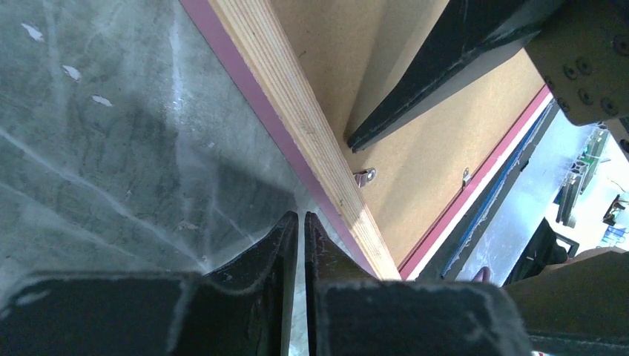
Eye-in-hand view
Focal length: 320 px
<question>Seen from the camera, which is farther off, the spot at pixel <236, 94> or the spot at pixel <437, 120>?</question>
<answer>the spot at pixel <437, 120></answer>
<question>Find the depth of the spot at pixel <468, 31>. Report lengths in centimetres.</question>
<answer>8.4 cm</answer>
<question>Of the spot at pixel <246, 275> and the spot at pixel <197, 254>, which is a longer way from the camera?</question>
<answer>the spot at pixel <197, 254></answer>
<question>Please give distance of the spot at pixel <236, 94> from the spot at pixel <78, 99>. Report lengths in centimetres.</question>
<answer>4.6 cm</answer>
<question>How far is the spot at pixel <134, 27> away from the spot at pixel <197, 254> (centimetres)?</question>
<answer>8.3 cm</answer>
